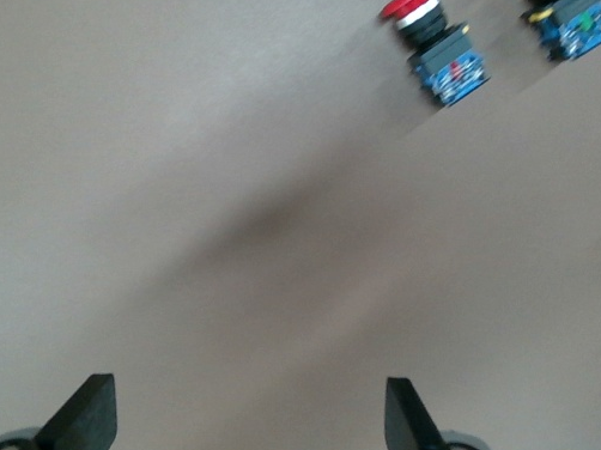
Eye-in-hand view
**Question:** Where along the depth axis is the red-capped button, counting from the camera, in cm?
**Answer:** 30.3 cm

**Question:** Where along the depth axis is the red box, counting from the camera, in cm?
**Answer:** I can't tell, because I don't see any red box.

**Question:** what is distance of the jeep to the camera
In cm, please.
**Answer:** I can't tell, because I don't see any jeep.

